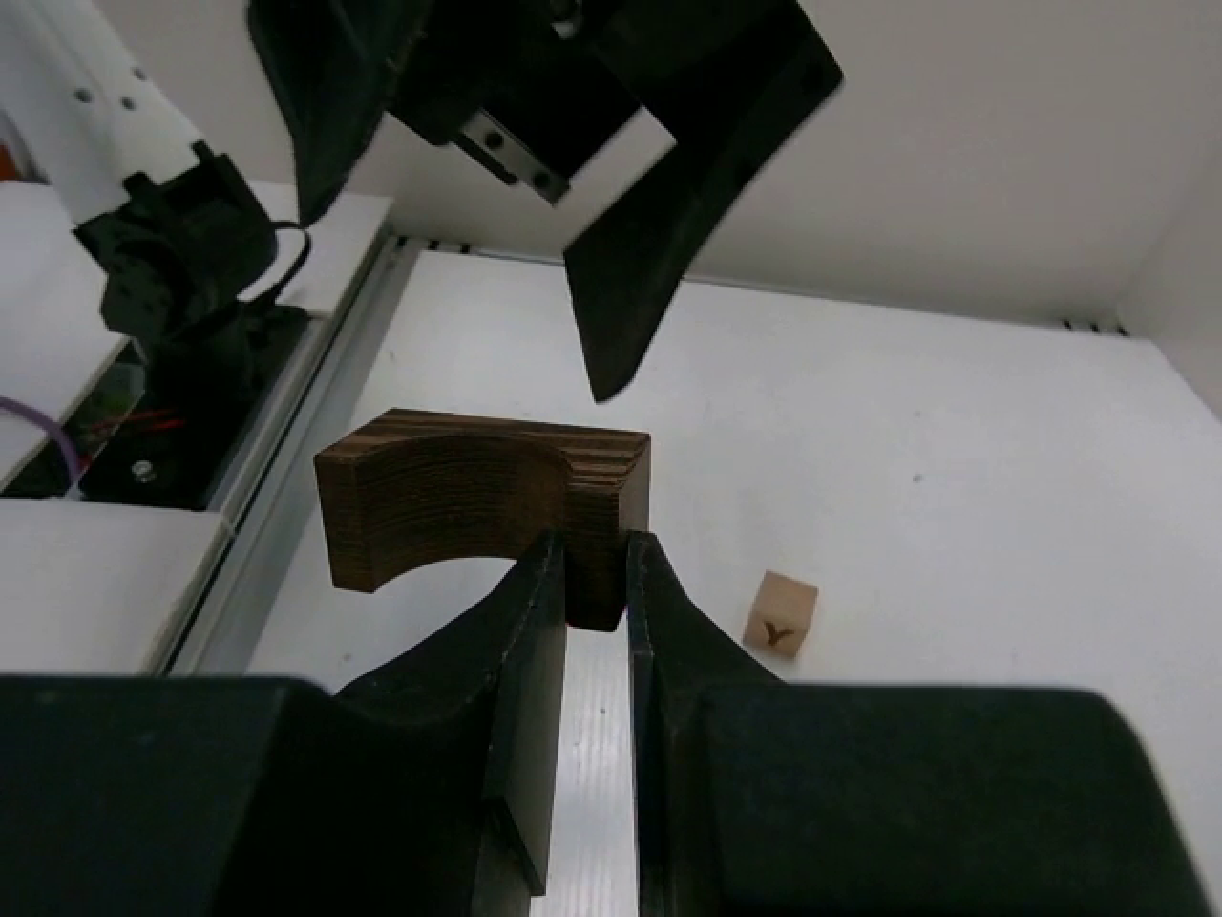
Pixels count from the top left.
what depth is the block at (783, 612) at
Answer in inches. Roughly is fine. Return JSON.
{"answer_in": 16}
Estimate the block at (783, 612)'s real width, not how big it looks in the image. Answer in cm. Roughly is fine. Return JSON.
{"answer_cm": 3}
